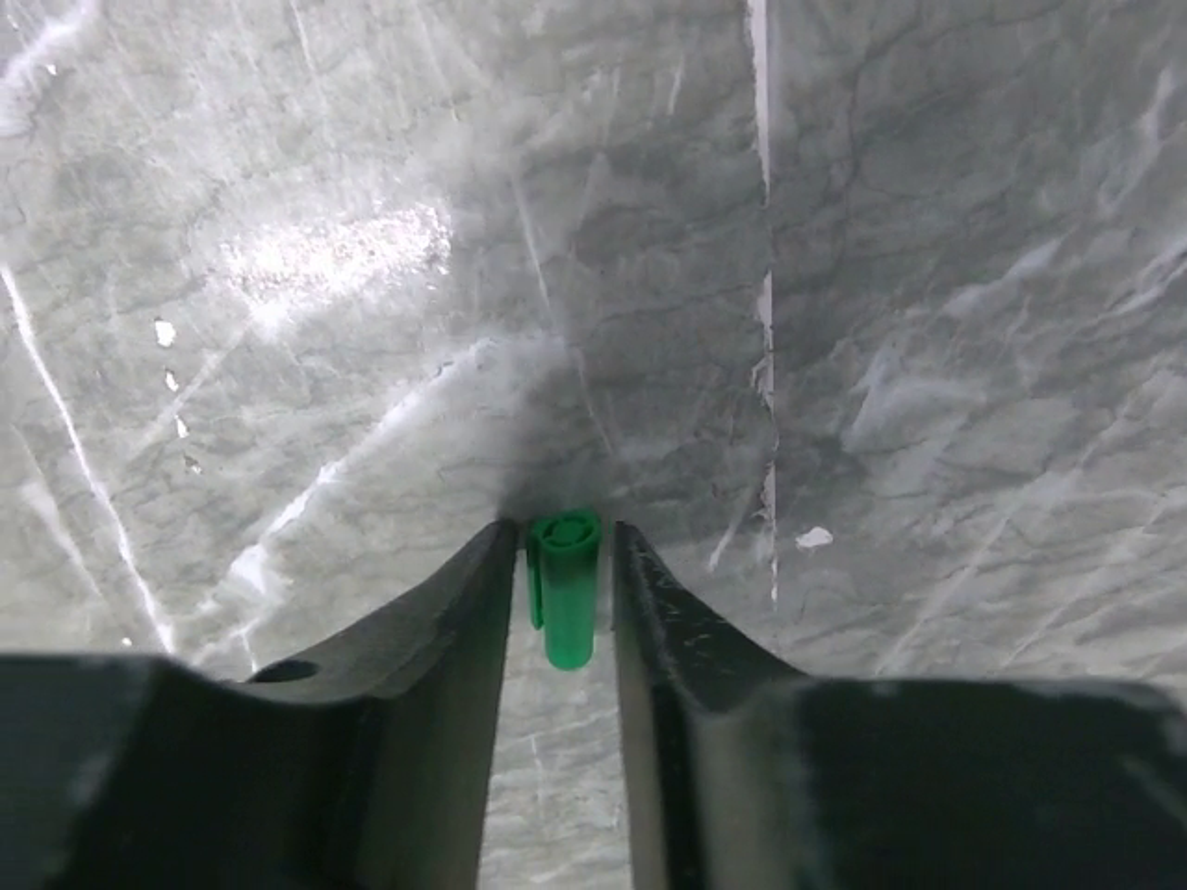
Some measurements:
The physical width of the green-ended marker at (562, 538) comes out to 1.5cm.
